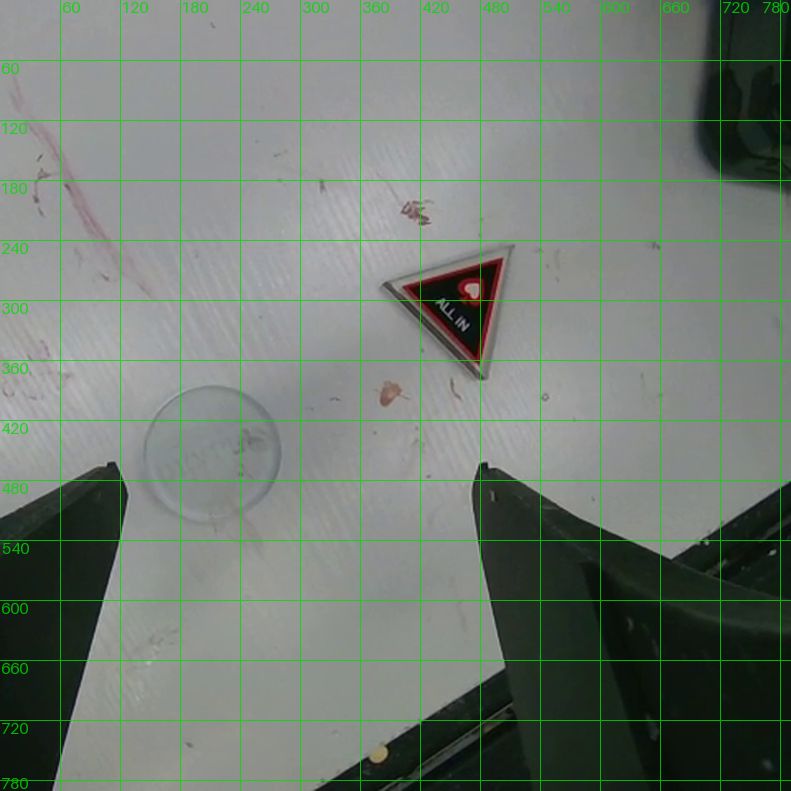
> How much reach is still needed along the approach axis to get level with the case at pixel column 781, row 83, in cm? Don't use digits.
twenty-three centimetres
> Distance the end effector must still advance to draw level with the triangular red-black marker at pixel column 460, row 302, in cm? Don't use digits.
sixteen centimetres
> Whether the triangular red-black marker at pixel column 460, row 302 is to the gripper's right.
yes
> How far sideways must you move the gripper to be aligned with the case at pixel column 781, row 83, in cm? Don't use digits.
right: twenty-two centimetres
